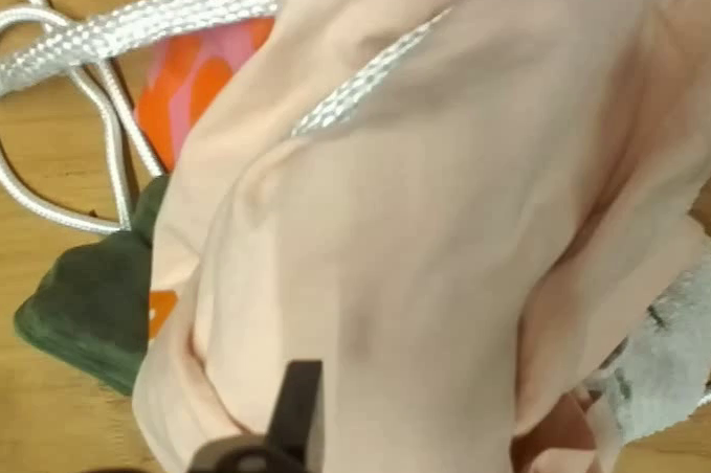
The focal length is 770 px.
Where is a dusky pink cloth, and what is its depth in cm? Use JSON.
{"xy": [441, 245], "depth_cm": 19.4}
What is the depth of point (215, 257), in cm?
21.1
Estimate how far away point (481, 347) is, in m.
0.20
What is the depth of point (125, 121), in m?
0.32
